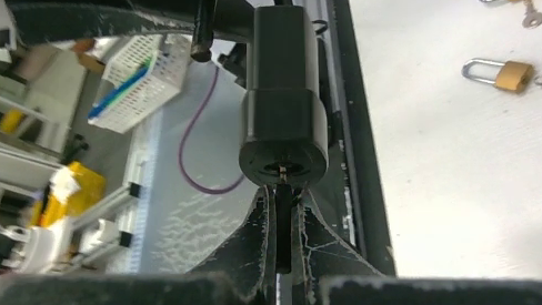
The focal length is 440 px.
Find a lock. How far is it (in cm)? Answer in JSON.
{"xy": [512, 78], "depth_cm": 41.6}
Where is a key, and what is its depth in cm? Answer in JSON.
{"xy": [534, 18], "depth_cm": 43.9}
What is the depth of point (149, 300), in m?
0.034
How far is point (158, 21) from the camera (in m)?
0.191
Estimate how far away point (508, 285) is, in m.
0.035
